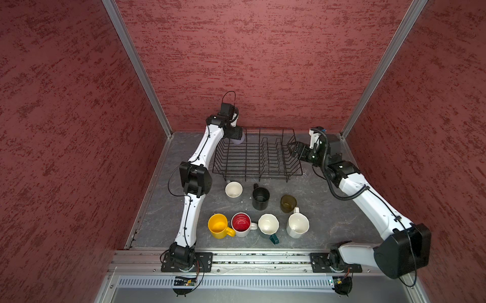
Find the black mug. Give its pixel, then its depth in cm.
(260, 195), 91.3 cm
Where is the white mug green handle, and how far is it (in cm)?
(268, 224), 82.5 cm
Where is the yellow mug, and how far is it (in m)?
(218, 223), 0.840 m
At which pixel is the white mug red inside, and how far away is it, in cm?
(241, 223), 85.6 cm
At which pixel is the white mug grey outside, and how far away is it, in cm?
(233, 189), 90.9 cm
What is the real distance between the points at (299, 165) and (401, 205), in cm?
46.8
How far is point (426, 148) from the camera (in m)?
0.698
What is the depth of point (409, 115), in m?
0.775
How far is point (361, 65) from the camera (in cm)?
92.2
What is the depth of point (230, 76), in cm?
95.6
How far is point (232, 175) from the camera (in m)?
1.026
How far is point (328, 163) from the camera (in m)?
0.607
